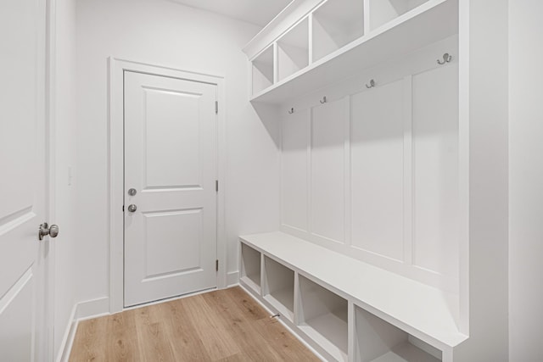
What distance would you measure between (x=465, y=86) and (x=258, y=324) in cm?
195

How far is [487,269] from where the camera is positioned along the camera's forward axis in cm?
123

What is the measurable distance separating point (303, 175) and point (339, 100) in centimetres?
78

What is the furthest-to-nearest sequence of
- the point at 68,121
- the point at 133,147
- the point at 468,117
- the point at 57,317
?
the point at 133,147 → the point at 68,121 → the point at 57,317 → the point at 468,117

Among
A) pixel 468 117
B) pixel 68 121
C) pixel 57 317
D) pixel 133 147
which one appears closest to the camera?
pixel 468 117

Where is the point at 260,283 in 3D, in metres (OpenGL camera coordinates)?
(-0.11, -0.99, -2.68)

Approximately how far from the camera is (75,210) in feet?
6.84

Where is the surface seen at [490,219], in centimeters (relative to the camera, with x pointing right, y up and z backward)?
(99, -18, -125)

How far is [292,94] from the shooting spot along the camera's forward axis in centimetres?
261

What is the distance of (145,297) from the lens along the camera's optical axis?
238 centimetres

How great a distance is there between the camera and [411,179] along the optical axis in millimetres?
1699

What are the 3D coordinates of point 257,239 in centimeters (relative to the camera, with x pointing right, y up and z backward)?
(-14, -57, -269)

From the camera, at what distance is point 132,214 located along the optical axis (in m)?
2.33

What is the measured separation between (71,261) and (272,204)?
1.79 meters

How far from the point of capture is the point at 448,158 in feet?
4.99

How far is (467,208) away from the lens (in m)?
1.16

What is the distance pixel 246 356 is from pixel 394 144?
164 centimetres

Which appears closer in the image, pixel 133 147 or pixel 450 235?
pixel 450 235

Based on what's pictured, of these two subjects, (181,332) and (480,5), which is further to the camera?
(181,332)

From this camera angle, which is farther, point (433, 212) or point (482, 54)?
point (433, 212)

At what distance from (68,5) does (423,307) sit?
9.02 ft

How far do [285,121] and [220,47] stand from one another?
957mm

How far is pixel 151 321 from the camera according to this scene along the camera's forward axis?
2.12m
